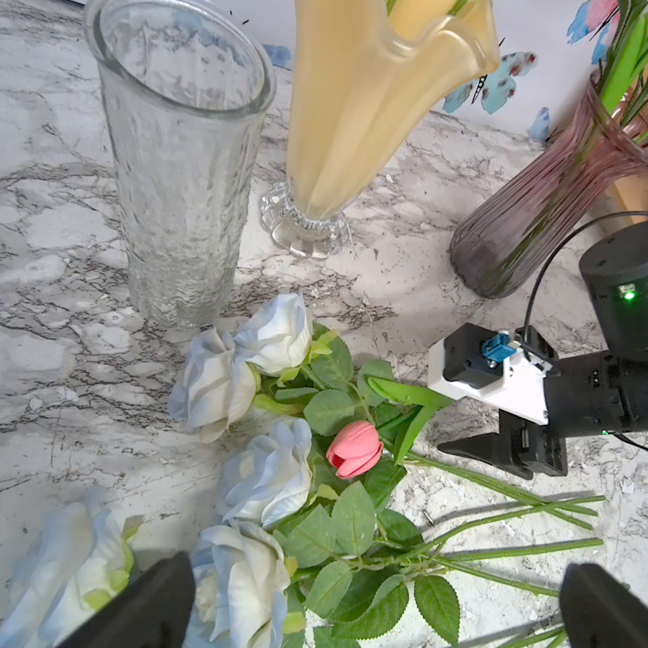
Would the purple vase at pixel (518, 226) have to shift left in the image to move horizontally toward the pink tulip bud at pixel (356, 447)? -> yes
Answer true or false: in the wrist camera view, the gripper is to the right of the purple vase at pixel (518, 226). -> false
